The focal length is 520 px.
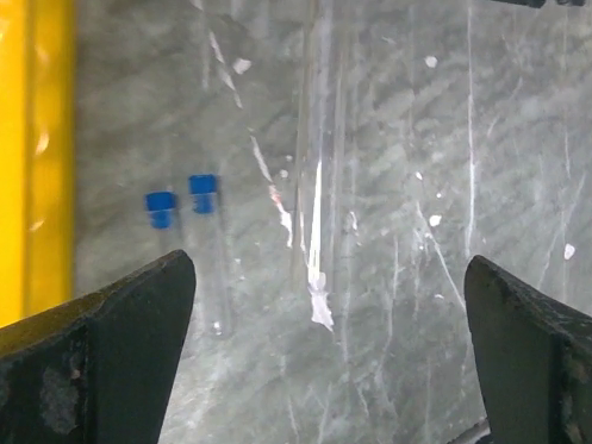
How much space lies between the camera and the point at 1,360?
0.246ft

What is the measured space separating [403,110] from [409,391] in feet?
0.551

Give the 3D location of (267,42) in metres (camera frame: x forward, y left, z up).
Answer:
(0.271, 0.015, 0.095)

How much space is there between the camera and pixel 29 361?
78 mm

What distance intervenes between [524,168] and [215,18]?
8.21 inches

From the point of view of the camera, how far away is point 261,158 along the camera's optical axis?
0.903 feet

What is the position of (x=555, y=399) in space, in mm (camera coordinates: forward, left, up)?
(80, -42, -29)

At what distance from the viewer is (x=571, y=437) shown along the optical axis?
7.4cm

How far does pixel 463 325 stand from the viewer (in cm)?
31.5

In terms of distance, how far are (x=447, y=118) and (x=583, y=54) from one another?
0.116 m

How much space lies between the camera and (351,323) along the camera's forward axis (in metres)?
0.295

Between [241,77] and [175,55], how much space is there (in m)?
0.034

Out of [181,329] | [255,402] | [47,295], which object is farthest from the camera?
[255,402]

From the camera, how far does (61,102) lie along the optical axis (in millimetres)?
237

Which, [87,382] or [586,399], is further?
[87,382]

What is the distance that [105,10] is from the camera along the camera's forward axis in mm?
251

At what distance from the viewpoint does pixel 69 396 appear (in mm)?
88

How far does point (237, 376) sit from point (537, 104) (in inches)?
9.76

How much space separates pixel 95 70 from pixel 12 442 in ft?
0.698

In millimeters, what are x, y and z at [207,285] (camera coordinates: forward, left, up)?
(273, 44, -32)

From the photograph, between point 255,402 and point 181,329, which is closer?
point 181,329

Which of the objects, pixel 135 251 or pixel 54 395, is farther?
pixel 135 251

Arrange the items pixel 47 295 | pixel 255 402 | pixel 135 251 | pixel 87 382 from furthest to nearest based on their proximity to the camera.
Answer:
pixel 255 402, pixel 135 251, pixel 47 295, pixel 87 382
